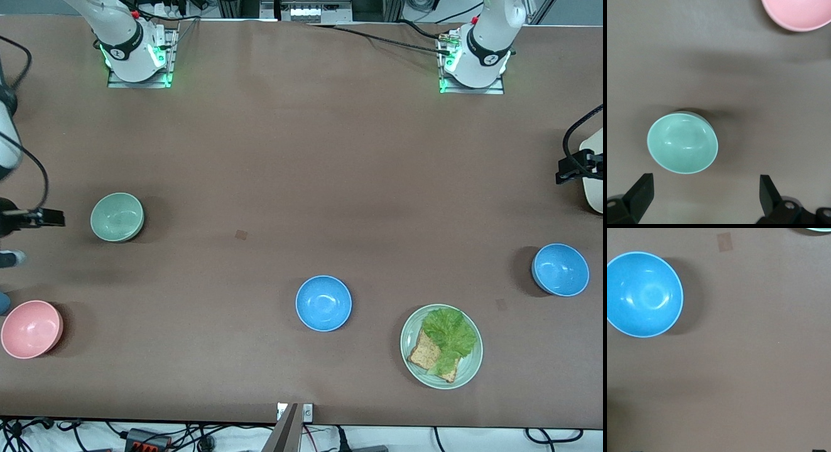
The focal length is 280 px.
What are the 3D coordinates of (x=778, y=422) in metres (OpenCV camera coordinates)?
(0.117, 0.163, 0.542)

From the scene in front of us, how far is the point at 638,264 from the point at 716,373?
231mm

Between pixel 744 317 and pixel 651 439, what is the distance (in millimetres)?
301

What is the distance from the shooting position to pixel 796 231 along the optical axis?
0.477 metres

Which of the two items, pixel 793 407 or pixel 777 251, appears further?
pixel 793 407

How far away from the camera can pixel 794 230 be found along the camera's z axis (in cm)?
47.7

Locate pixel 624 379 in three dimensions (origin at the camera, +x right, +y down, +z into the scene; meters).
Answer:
(-0.174, 0.074, 0.541)

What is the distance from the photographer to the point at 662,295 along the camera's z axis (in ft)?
1.643

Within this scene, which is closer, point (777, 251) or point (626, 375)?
point (777, 251)

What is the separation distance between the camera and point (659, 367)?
0.534m

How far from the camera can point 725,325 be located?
1.684ft

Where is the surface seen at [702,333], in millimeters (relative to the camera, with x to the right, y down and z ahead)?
(-30, -11, 519)

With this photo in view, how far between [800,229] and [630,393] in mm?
428

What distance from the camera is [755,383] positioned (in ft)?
1.738

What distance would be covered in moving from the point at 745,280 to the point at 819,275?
5.21 inches

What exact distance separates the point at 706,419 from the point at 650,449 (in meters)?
0.128

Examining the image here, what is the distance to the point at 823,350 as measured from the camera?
1.679 ft

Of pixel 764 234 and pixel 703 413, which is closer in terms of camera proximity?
pixel 764 234

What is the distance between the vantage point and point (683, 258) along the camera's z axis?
0.497 m

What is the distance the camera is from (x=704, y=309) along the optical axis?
511 millimetres

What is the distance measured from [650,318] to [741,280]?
0.565 feet
